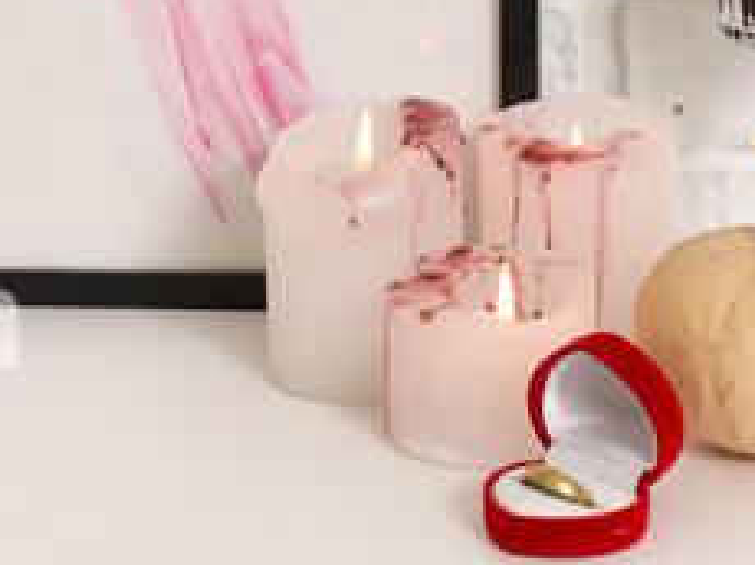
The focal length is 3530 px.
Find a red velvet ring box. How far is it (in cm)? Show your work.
Location: (592, 448)
Opposite edges: (539, 553), (638, 349)
Apparent size = √((638 - 539)² + (553 - 349)²) = 227 px
True size ≈ 7.0 cm
Distance = focal length · true size / apparent size = 3530 · 7.0 / 227 = 108.9 cm
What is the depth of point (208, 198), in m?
1.295
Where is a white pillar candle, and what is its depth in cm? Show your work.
Location: (352, 234)
Opposite edges: (300, 392), (395, 103)
Apparent size = √((395 - 300)² + (392 - 103)²) = 304 px
True size ≈ 10.3 cm
Distance = focal length · true size / apparent size = 3530 · 10.3 / 304 = 119.6 cm
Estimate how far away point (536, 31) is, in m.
1.275
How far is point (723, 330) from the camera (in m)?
1.113
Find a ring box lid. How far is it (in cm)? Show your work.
Location: (608, 408)
Opposite edges: (543, 362), (677, 454)
Apparent size = √((677 - 543)² + (454 - 362)²) = 163 px
True size ≈ 5.1 cm
Distance = focal length · true size / apparent size = 3530 · 5.1 / 163 = 110.4 cm
